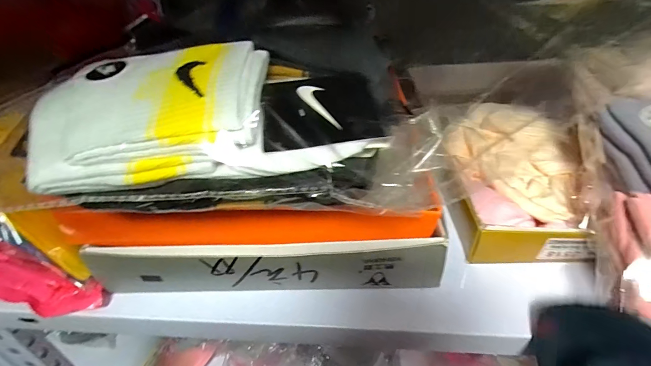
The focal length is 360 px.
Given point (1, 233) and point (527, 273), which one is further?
point (527, 273)

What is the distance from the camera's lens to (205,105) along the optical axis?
0.179 metres

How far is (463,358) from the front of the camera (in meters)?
0.588

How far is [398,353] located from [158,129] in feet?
1.721

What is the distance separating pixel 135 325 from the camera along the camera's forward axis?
0.898 ft

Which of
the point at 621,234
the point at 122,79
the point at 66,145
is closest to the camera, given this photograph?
the point at 66,145

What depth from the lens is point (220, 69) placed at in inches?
7.69

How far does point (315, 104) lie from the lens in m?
0.209

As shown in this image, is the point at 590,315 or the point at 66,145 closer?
the point at 66,145

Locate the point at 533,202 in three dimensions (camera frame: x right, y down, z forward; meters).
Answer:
(0.165, 0.016, 0.282)

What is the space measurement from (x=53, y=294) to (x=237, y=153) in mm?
220

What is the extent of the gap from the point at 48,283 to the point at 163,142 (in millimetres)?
186

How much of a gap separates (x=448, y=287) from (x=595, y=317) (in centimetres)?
9.6

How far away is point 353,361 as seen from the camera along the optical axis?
0.514 m

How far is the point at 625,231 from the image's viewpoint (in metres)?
0.224

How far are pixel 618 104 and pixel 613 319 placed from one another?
155 millimetres

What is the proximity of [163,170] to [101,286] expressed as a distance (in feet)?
0.501

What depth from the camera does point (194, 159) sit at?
17.6 centimetres

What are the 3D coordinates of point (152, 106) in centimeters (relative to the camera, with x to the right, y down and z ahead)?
(-9.0, -4.0, 18.5)

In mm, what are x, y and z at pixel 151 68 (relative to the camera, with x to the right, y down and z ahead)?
(-101, -66, 205)

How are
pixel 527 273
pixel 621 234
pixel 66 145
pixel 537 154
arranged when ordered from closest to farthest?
pixel 66 145, pixel 621 234, pixel 527 273, pixel 537 154

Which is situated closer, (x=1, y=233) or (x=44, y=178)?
(x=44, y=178)

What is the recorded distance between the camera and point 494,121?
378mm
